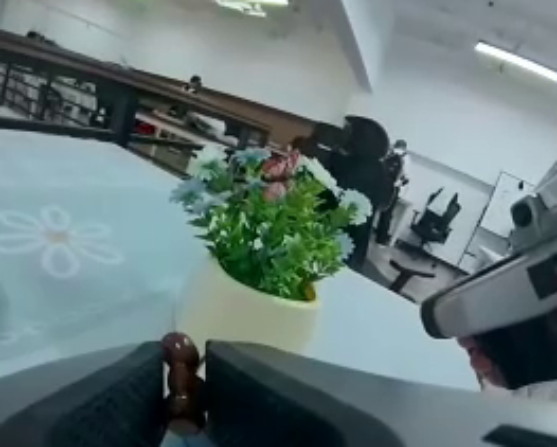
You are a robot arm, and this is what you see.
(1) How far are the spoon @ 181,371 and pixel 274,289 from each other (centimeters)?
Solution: My estimate is 15.8 cm.
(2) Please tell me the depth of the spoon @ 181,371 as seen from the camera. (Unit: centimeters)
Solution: The camera is 10.2 cm from the spoon @ 181,371.
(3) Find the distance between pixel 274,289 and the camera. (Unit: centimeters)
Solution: Roughly 25.8 cm.
